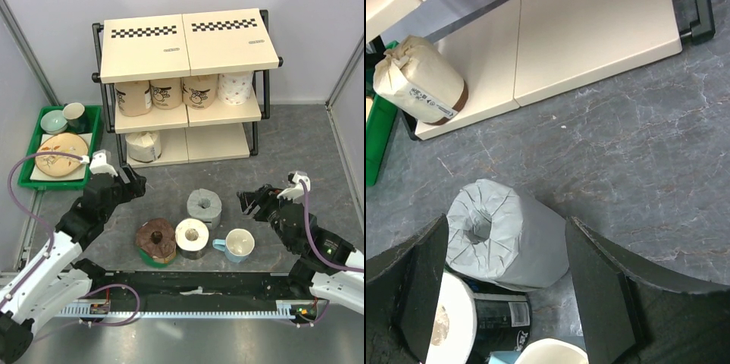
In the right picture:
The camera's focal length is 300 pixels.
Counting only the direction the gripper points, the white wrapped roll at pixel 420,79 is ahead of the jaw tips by 32.8 cm.
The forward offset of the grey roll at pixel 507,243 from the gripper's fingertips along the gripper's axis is 5.1 cm.
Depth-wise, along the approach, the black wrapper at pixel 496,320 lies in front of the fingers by 0.6 cm.
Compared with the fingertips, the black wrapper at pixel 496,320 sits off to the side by 1.2 cm left.
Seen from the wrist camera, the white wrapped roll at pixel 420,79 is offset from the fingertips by 13.1 cm left.
